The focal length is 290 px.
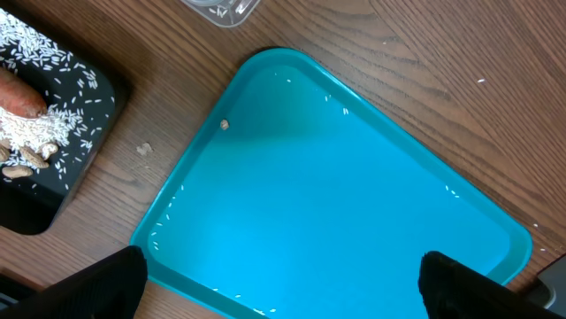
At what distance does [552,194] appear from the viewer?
339mm

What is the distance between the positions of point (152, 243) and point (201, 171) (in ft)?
0.36

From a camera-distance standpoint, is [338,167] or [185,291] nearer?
[338,167]

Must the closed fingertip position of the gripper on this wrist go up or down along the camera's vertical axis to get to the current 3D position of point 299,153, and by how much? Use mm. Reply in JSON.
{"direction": "up", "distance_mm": 41}

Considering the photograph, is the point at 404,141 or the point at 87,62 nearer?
the point at 87,62

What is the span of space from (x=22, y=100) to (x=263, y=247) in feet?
0.90

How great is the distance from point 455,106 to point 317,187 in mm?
167

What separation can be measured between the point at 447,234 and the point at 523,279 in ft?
0.47

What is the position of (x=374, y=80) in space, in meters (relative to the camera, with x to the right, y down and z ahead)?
(0.090, -0.080, 0.284)

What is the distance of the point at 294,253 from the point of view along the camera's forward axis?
344 mm

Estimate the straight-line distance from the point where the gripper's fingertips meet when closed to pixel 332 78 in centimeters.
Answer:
20.9

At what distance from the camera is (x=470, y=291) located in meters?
0.07

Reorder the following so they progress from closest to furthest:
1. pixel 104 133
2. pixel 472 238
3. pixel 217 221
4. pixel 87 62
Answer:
pixel 87 62 < pixel 104 133 < pixel 217 221 < pixel 472 238

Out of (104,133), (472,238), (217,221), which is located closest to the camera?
(104,133)

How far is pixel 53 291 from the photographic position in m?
0.06

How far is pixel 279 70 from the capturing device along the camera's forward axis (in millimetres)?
272

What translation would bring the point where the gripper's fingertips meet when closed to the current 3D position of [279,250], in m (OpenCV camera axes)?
(-0.004, 0.073, 0.247)

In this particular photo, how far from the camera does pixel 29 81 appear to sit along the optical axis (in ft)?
0.86

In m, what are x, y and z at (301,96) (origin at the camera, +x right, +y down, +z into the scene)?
(0.017, -0.063, 0.282)

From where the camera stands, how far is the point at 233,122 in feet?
0.95

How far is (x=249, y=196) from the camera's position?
0.32 m

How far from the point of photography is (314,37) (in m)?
0.27

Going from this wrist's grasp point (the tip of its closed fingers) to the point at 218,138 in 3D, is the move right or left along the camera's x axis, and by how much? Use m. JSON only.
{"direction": "left", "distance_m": 0.065}

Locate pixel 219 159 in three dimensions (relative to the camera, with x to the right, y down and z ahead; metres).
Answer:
(-0.067, -0.001, 0.301)

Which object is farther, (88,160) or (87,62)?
(88,160)

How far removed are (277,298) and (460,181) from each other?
0.850ft

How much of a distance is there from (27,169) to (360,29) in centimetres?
35.9
